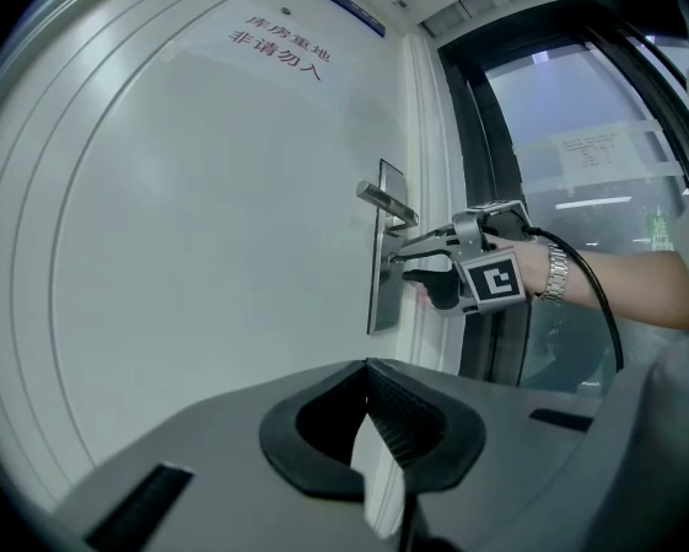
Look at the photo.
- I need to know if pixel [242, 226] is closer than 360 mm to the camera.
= Yes.
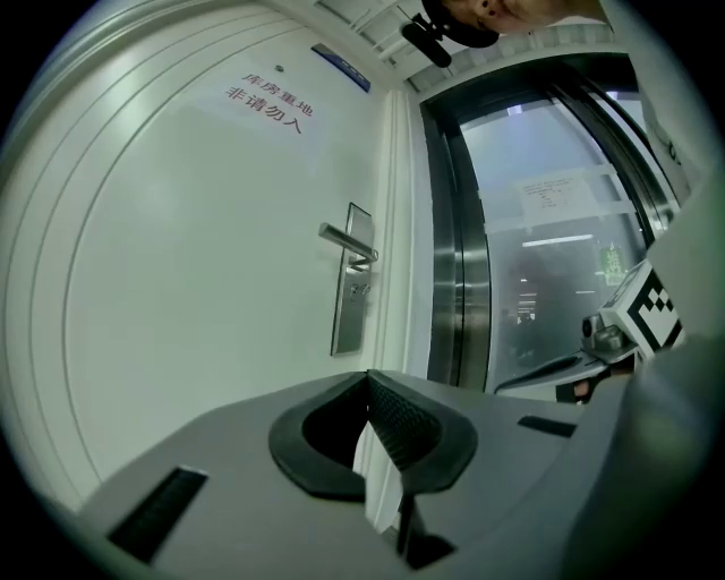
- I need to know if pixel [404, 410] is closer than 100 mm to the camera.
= Yes.
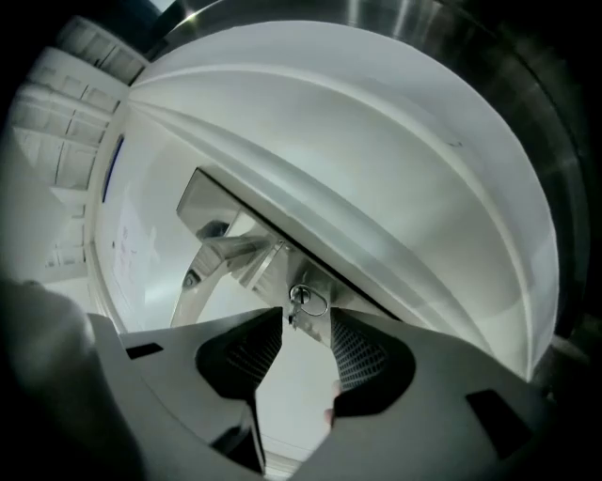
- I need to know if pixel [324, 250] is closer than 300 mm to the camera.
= Yes.
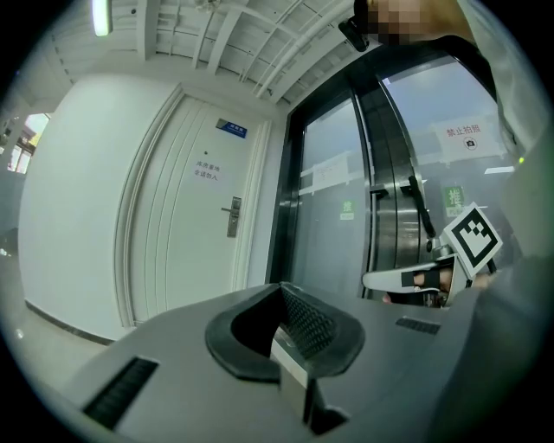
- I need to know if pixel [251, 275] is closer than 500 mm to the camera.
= No.
